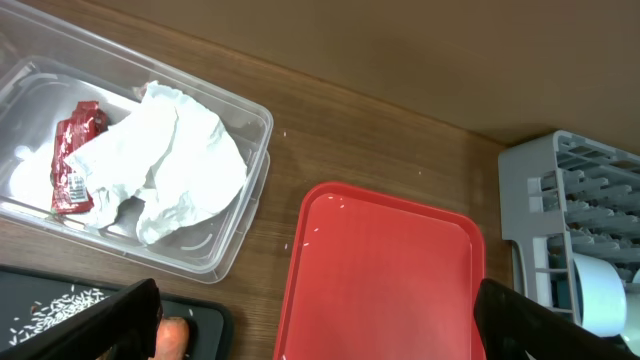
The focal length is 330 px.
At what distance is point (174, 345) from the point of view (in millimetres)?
327

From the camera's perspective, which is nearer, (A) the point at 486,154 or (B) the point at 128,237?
(B) the point at 128,237

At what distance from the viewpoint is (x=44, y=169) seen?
0.370 meters

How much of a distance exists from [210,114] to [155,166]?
0.294 ft

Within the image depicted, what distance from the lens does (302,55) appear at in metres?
0.468

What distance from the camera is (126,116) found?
41.0 cm

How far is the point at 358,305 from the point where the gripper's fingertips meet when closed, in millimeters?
365

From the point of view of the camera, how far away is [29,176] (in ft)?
1.192

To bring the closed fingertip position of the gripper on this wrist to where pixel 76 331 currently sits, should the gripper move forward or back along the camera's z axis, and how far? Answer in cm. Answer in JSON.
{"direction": "back", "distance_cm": 3.1}

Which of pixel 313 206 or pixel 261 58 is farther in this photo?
pixel 261 58

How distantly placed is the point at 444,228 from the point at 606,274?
20.8 cm

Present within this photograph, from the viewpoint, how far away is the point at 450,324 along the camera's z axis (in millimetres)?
462

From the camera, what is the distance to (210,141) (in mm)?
392

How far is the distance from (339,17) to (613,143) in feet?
1.633

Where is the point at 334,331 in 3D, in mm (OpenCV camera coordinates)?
(18, 192, 412)

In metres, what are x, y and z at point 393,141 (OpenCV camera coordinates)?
(0.119, -0.064, 0.525)

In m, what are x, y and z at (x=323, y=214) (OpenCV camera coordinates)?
(0.005, 0.046, 0.451)

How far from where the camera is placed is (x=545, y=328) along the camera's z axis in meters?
0.067

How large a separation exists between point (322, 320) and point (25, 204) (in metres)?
0.366

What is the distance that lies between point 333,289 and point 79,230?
306mm

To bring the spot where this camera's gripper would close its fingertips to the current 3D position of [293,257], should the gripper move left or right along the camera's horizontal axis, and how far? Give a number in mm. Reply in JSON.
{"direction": "left", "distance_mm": 33}

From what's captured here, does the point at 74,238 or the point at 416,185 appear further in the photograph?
the point at 416,185

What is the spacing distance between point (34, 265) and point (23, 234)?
36mm

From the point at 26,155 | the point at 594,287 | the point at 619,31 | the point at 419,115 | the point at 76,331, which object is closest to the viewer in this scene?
the point at 76,331

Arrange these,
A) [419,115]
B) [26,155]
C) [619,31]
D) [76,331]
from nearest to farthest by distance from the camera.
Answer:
[76,331] → [619,31] → [26,155] → [419,115]

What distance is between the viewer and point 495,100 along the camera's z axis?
47.9cm

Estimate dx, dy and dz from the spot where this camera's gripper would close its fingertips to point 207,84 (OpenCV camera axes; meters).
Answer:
(-0.119, -0.136, 0.248)
